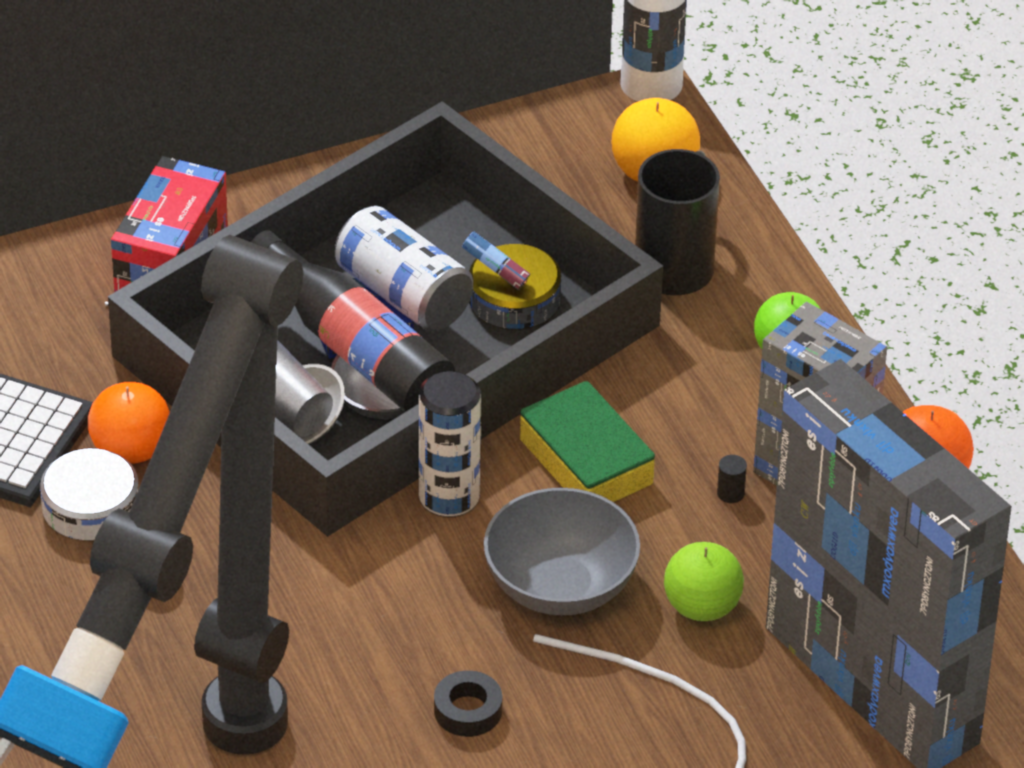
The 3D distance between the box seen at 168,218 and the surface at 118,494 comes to 0.32 metres.
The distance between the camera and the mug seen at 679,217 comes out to 4.06 metres.
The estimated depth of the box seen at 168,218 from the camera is 4.09 metres.
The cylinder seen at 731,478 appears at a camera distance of 3.92 metres.
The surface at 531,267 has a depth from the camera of 4.10 metres.
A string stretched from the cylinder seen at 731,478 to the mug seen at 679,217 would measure 0.28 metres.
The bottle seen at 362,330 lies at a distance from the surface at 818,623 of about 0.50 metres.
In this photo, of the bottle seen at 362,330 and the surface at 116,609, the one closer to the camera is the surface at 116,609.
